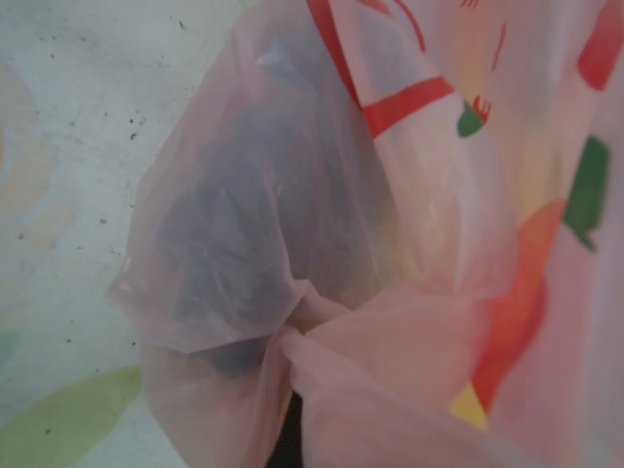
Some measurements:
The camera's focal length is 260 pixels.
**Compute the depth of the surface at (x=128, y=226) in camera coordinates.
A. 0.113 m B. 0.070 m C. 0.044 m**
A.

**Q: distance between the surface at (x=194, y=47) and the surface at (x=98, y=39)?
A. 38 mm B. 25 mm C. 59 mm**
A.

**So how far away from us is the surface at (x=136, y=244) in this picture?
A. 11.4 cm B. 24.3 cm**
A.

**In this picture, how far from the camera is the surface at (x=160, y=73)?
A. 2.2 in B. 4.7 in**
B.

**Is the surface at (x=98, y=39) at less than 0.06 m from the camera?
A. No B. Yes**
A.

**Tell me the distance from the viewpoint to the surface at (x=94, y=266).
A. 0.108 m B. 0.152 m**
A.

